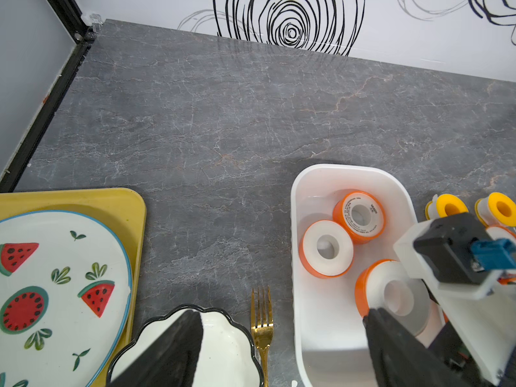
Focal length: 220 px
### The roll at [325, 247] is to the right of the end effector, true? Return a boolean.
true

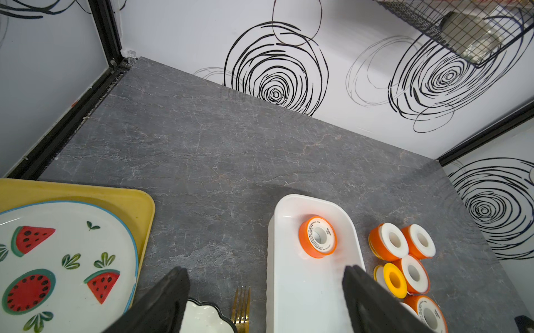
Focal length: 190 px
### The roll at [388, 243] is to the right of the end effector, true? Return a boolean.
true

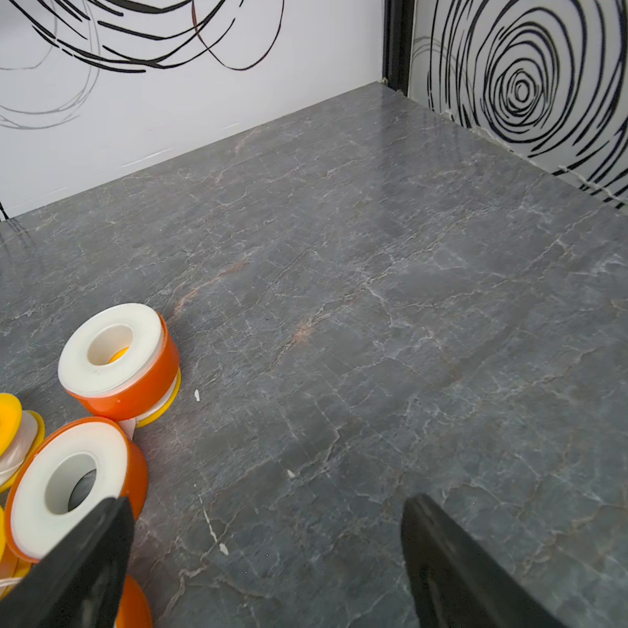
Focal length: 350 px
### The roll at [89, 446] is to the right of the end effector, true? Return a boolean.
false

